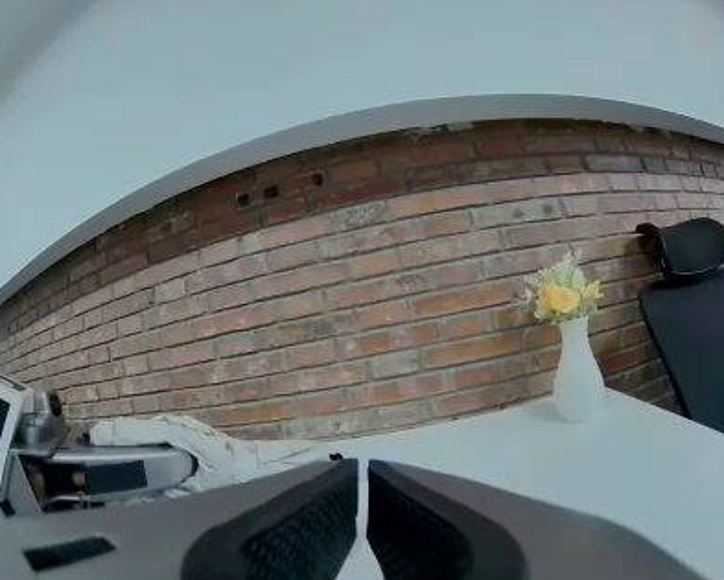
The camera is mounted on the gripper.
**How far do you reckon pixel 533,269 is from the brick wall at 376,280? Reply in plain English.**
My estimate is 14.6 in.

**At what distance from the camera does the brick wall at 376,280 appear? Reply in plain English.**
24.8 in from the camera.

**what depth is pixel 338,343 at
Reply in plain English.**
Estimated at 24.7 in.

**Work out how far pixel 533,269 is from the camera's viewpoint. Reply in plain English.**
23.7 in from the camera.

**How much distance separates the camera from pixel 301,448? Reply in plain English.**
Around 8.1 in.

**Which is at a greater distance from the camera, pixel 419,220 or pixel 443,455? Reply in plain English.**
My answer is pixel 419,220.

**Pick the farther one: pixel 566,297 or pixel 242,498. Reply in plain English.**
Pixel 566,297, I'd say.

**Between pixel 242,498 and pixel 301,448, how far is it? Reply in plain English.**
Close to 6.3 in.

